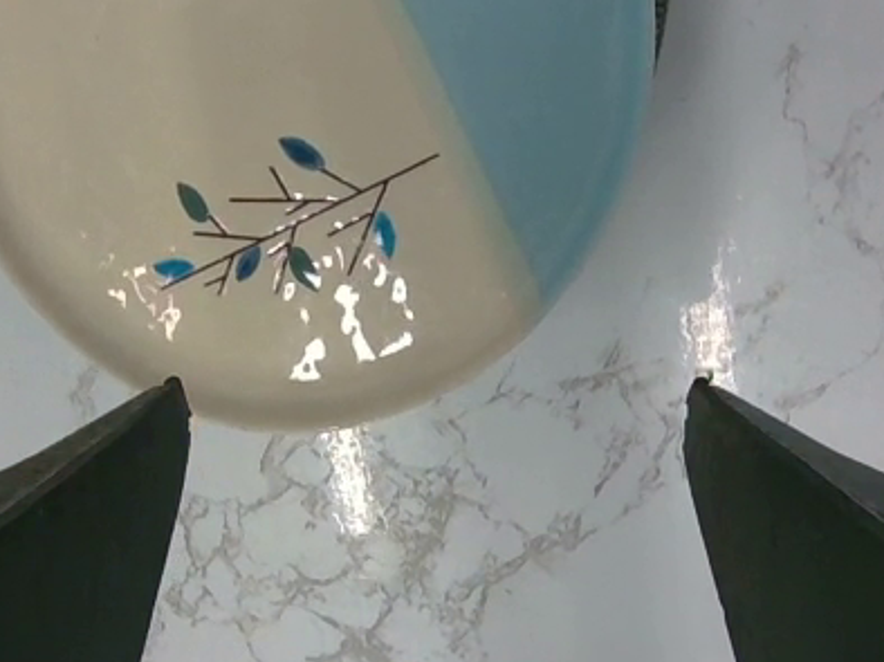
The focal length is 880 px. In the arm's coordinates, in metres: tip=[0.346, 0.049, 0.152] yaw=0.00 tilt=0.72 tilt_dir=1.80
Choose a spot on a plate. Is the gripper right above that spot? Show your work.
Plate: at (292, 37)
Going straight down, the gripper lands at: (502, 307)
Error right in the image: about -0.059 m
Error up in the image: about 0.072 m
Image right, in the arm's axes = (cos(yaw), sin(yaw)) = (cos(0.00), sin(0.00)) = (1.000, 0.000)
Image up, in the arm's axes = (-sin(yaw), cos(yaw)) = (0.000, 1.000)
Move = error right * image right + error up * image up = -0.059 * (1.000, 0.000) + 0.072 * (0.000, 1.000) = (-0.059, 0.072) m
Target = tip + move = (0.346, 0.049) + (-0.059, 0.072) = (0.287, 0.121) m
Distance to move = sqrt((-0.059)^2 + 0.072^2) = 0.093 m
Lined up (within 0.02 m)? 0.093 >= 0.02, so no
